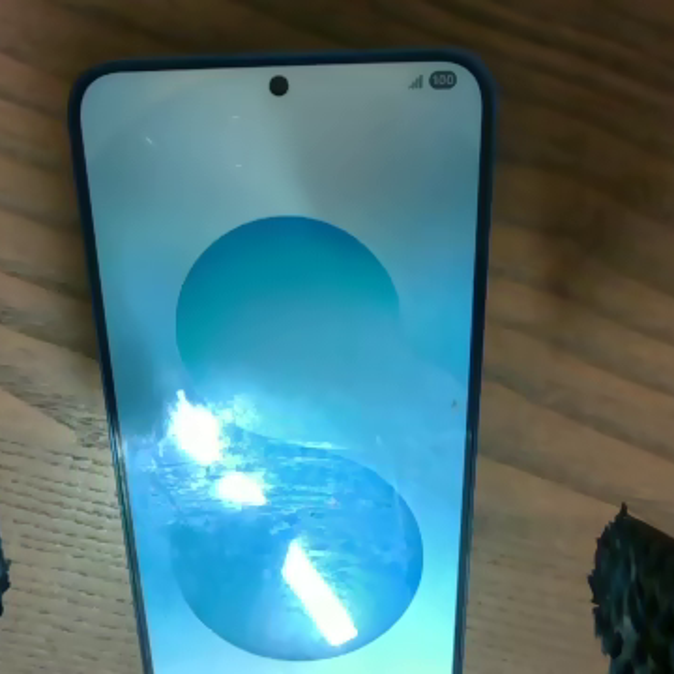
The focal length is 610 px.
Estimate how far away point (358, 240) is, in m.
0.112
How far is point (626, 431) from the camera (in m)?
0.134
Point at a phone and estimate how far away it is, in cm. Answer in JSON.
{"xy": [287, 171], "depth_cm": 10.8}
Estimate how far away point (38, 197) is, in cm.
11.8
